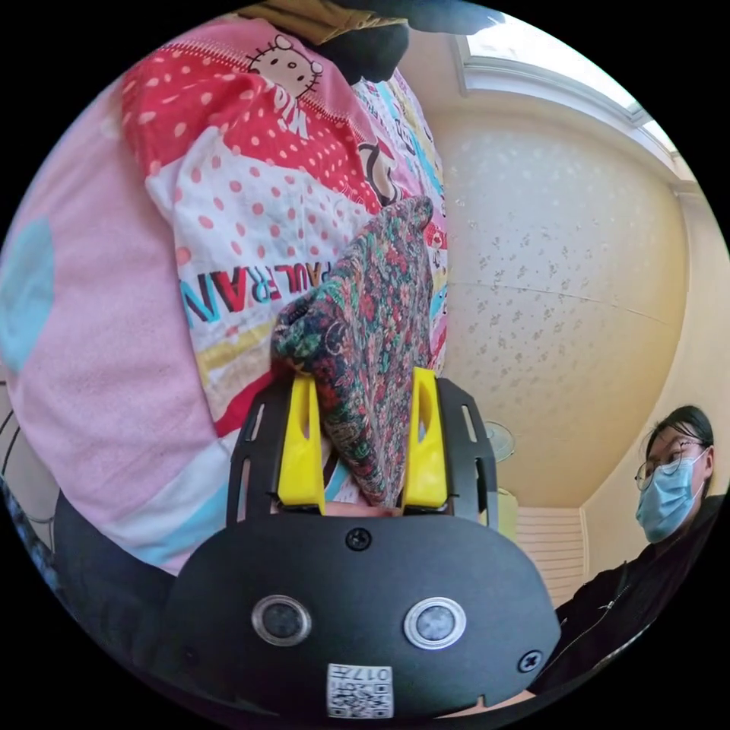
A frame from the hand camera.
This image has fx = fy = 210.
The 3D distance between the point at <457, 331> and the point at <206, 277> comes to 148.5 centimeters.
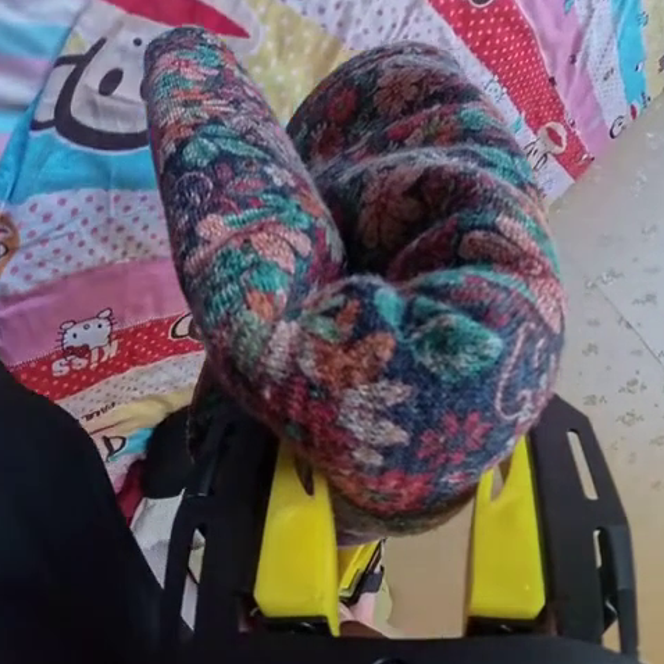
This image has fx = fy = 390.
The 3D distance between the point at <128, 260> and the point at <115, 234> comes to 5.3 centimeters.
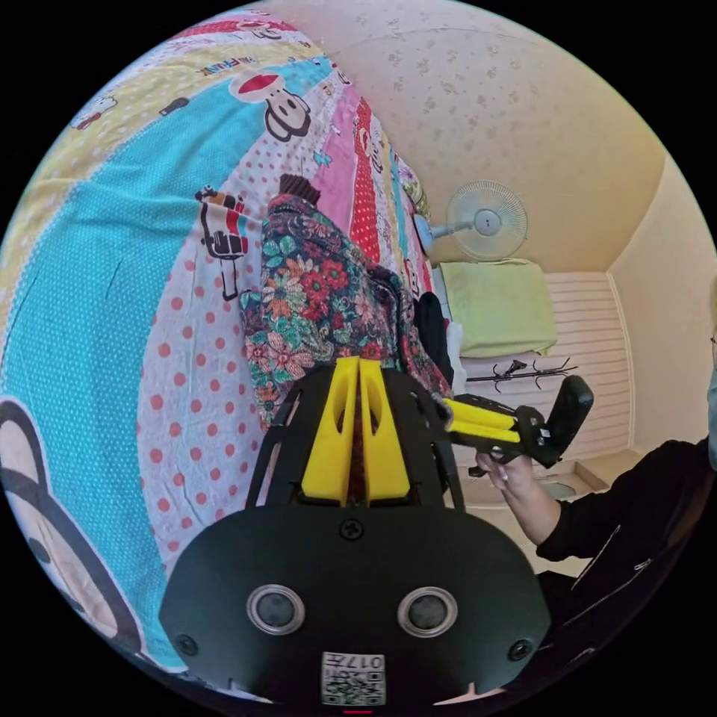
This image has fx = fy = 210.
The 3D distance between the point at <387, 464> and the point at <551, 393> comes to 233.8 centimeters.
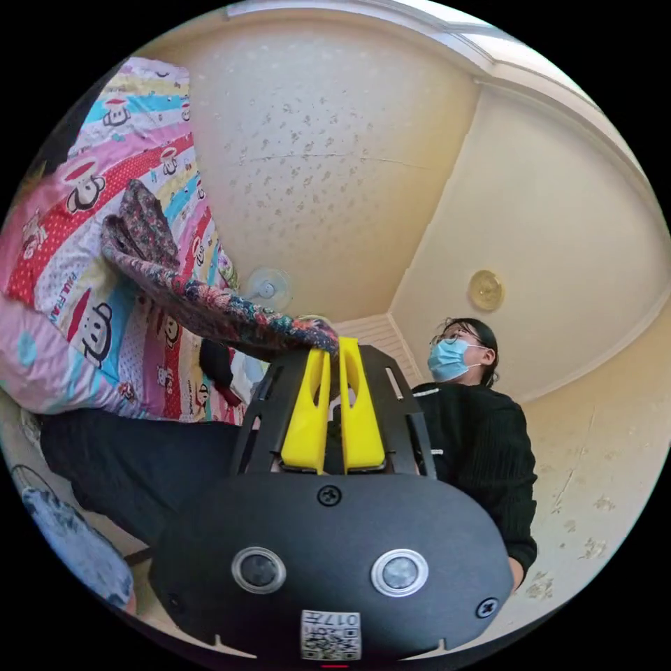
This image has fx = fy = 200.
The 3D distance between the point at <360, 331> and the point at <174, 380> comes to 279.5 centimeters.
